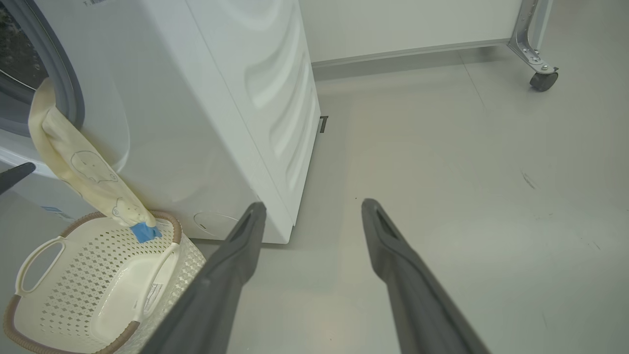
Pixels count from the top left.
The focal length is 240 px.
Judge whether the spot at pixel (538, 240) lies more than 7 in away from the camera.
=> yes
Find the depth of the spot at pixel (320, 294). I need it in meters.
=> 0.419 m
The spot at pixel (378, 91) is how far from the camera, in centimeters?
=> 79.8 cm
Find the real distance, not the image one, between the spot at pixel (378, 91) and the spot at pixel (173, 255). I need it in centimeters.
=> 72.7 cm
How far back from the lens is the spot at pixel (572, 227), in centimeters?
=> 40.4 cm
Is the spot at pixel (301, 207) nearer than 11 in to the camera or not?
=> no
